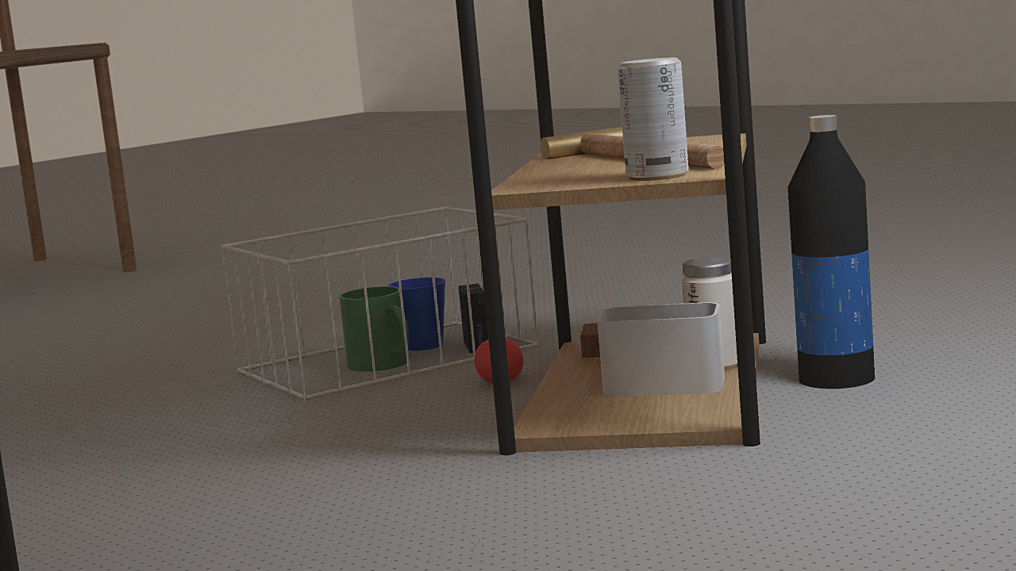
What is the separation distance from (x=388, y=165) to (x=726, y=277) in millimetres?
2988

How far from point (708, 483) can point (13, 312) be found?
170.2 centimetres

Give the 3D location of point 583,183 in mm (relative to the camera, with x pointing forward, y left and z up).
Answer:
(1631, -80, 108)

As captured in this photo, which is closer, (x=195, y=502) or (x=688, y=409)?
(x=195, y=502)

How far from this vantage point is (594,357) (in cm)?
198.2

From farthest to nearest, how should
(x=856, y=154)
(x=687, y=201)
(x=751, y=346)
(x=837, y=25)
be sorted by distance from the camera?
(x=837, y=25), (x=856, y=154), (x=687, y=201), (x=751, y=346)

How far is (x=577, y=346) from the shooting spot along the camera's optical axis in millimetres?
2052

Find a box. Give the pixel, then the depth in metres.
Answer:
(475,314), 2.128 metres

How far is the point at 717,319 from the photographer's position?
176.4cm

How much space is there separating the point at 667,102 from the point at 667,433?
34.5cm

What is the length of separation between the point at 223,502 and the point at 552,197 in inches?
18.06

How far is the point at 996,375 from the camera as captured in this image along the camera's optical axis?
5.838 ft

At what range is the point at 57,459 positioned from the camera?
179.6 cm

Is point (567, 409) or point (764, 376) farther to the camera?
point (764, 376)

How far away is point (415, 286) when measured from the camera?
2230mm

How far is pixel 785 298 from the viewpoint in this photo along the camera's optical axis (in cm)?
229.9

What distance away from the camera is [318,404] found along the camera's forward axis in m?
1.938

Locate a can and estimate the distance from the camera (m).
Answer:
[653,119], 1.587 m

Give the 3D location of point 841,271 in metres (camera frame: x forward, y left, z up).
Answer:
(1.760, -0.380, 0.016)
